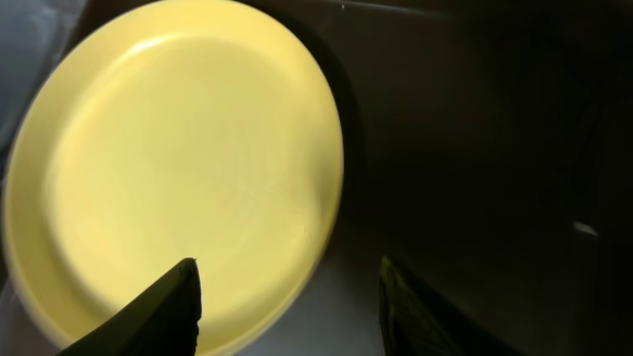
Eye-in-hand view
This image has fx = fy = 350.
How big is the sideways gap from the hand to the round yellow plate located at x=177, y=149, and which way (millimetres)? Use a full sentence.
Measured sideways from the fingers, the position of the round yellow plate located at x=177, y=149 is 57 millimeters left.
Is the round yellow plate located at x=177, y=149 beyond where the jaws end up after a 200 millimeters advance along their pointing direction? True or false?
False
